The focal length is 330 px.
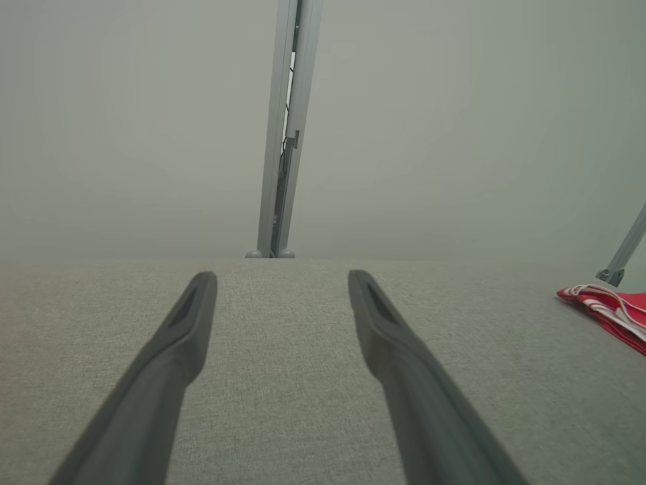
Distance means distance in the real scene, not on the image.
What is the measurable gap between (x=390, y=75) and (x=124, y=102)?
19.18 inches

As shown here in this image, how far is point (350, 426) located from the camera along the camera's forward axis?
0.218 meters

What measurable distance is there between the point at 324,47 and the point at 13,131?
1.825 feet

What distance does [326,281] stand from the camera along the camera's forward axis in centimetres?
40.2

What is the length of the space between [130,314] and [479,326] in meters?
0.343

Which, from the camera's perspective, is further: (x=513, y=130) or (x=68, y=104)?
(x=513, y=130)

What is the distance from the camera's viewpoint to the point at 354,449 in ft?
0.669

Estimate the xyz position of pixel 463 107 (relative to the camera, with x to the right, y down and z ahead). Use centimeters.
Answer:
(28.8, -27.8, 72.3)

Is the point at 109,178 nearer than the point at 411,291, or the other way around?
the point at 411,291

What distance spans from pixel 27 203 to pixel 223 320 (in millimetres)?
543

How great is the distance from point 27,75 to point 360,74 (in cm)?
56.5

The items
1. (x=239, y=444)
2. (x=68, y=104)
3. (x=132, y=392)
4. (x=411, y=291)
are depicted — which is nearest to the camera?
(x=132, y=392)

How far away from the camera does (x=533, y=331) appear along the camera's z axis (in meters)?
0.368

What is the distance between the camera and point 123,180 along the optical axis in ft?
1.924

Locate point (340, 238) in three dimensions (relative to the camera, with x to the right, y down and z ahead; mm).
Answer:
(41, -8, 780)

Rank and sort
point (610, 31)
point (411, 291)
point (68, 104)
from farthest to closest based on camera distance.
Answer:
point (610, 31)
point (68, 104)
point (411, 291)

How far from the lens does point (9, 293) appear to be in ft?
0.916

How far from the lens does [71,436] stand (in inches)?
6.76

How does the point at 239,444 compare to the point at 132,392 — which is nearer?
the point at 132,392

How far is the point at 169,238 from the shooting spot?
0.657 metres

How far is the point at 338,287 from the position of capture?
1.272ft

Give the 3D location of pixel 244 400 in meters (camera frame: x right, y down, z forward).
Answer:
(-0.054, 0.109, 0.219)

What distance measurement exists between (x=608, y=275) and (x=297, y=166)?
101.7cm
